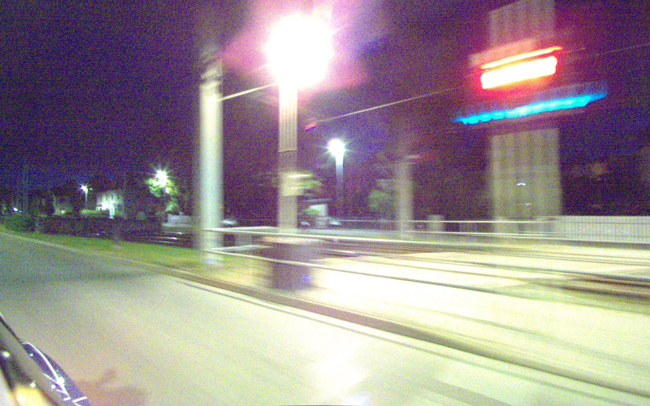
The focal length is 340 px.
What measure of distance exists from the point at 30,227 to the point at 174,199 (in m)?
20.5

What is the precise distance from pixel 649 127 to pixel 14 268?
41449 mm

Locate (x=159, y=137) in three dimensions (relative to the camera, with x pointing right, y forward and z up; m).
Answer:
(-21.01, 44.23, 8.16)

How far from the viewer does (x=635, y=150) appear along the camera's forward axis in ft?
88.3

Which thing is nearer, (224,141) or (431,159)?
(431,159)

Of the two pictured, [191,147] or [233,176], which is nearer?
[233,176]

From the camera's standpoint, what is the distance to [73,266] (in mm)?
9169

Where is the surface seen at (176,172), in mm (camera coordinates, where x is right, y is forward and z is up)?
(-19505, 45846, 3919)

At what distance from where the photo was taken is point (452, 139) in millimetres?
20643

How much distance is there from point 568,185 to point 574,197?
266cm

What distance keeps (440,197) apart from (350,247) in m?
9.82

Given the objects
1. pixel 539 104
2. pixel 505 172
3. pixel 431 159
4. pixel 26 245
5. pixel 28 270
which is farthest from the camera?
pixel 505 172

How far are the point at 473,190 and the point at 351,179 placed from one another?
25199 mm

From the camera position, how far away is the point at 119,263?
9254mm

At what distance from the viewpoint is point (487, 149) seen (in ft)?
111

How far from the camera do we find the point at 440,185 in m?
20.8

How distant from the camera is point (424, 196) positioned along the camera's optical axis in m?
21.1

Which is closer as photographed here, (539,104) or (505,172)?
(539,104)

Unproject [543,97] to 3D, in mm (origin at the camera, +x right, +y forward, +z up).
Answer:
(2332, 3528, 1063)

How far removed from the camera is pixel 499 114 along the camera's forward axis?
3858 mm

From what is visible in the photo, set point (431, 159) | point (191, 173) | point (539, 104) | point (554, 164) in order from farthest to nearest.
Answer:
point (191, 173)
point (554, 164)
point (431, 159)
point (539, 104)

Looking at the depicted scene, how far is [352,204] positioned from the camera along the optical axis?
36586 millimetres

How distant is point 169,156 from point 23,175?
54.5ft
